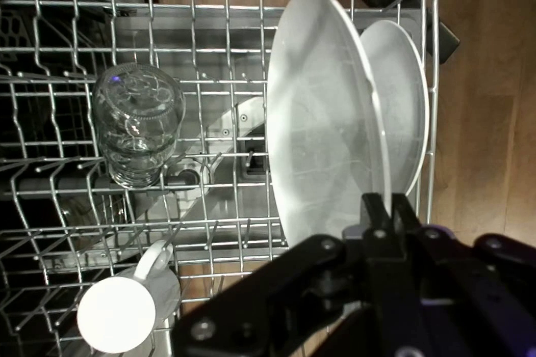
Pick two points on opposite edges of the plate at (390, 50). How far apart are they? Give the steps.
Actual size ≈ 15.6 cm
Edge pixels: (385, 20), (418, 177)
Size in pixels = sqrt((418 - 385)^2 + (177 - 20)^2) = 160 px
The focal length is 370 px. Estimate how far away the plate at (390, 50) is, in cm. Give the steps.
Depth = focal length * actual size / size in pixels = 370 * 15.6 / 160 = 36.1 cm
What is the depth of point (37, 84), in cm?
44.6
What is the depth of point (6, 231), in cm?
45.0
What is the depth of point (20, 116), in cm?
45.1
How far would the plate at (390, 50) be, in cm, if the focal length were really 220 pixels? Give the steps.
Depth = focal length * actual size / size in pixels = 220 * 15.6 / 160 = 21.4 cm
